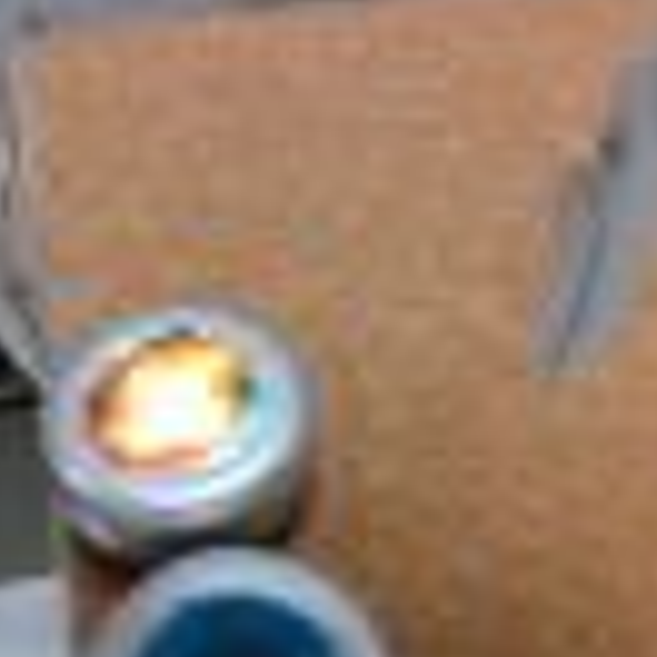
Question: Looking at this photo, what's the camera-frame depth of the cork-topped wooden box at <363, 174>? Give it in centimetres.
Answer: It's 35.7 centimetres away.

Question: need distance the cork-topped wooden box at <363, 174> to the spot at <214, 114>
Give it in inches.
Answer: Around 2.4 inches.

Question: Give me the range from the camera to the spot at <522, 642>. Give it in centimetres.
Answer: Roughly 25.9 centimetres from the viewpoint.

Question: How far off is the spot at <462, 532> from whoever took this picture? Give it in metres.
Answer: 0.277 metres, roughly.

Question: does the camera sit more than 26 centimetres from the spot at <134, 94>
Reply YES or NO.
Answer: YES.

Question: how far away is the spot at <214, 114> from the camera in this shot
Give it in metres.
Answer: Close to 0.374 metres.

